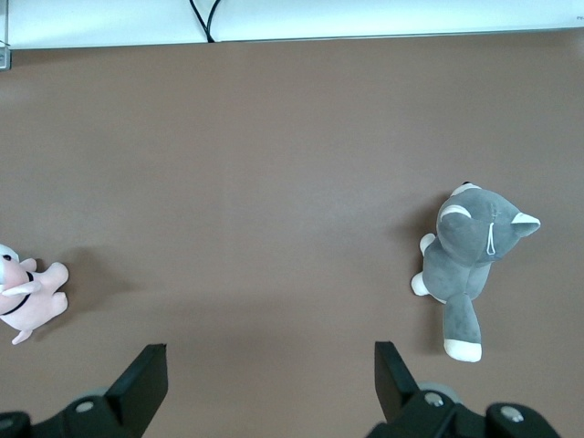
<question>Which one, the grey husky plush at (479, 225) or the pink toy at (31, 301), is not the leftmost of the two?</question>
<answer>The grey husky plush</answer>
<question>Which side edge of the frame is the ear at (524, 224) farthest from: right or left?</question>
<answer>Left</answer>
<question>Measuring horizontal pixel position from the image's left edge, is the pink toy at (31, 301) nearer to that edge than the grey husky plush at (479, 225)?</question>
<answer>Yes</answer>
